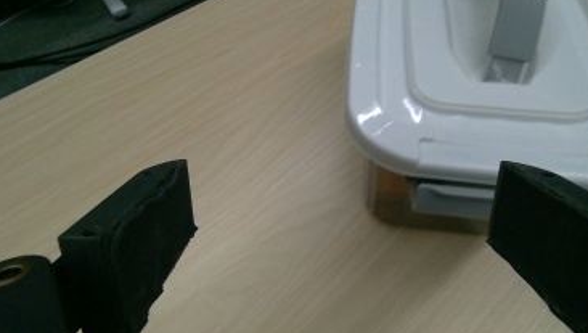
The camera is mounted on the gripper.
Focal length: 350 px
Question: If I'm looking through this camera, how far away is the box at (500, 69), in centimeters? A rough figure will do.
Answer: Approx. 20 centimeters.

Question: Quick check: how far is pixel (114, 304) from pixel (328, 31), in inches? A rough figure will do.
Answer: Approx. 17 inches.

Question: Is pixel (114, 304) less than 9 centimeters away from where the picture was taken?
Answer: Yes.

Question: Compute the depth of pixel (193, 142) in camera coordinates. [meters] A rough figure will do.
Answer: Approx. 0.36 meters.

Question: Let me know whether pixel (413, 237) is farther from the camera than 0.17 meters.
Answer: Yes.

